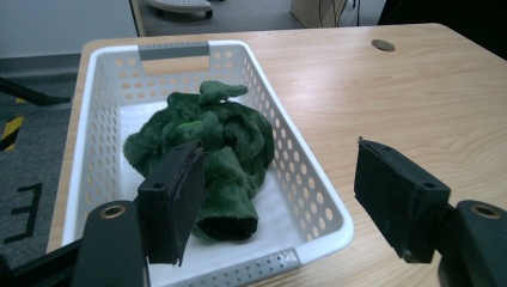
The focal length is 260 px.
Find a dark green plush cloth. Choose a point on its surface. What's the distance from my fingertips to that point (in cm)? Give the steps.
Where the fingertips would meet: at (275, 160), depth ~ 11.4 cm
Dark green plush cloth: at (200, 116), depth ~ 21.5 cm
Forward = object depth - fingertip depth = 21.5 - 11.4 = 10.1 cm
Right of the fingertips ~ -5.4 cm
Down from the fingertips ~ -3.0 cm
Straight-line distance = sqrt(forward**2 + right**2 + down**2) = sqrt(10.1**2 + (-5.4)**2 + (-3.0)**2) = 11.8 cm
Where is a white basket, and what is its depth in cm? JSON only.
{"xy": [305, 230], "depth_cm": 22.8}
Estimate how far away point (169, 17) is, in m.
1.685
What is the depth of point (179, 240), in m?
0.074
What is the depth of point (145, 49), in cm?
28.6
